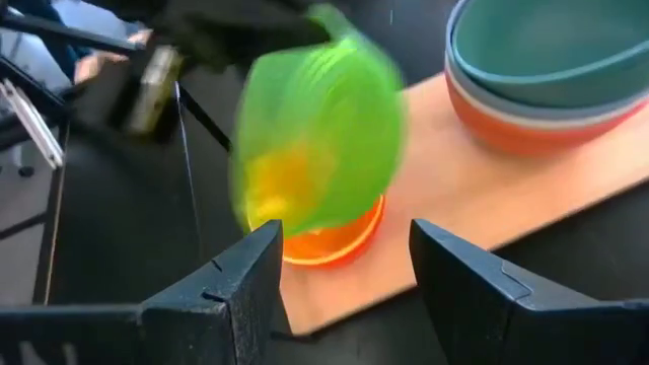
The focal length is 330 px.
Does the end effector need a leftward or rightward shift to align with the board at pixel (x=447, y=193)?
right
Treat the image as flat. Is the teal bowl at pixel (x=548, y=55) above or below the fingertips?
above
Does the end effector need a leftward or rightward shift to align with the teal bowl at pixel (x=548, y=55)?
right
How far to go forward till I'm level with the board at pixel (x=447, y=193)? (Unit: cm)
19.2 cm
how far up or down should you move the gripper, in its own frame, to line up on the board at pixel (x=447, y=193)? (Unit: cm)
down by 6.4 cm
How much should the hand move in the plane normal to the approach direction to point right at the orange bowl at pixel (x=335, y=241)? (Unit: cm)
right by 0.1 cm and down by 10.2 cm
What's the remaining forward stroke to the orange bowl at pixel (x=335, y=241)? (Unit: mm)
168 mm
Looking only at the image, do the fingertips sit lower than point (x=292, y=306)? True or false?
false
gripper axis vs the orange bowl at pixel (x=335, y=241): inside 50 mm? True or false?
false
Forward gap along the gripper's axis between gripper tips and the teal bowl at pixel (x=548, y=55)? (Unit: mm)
191 mm
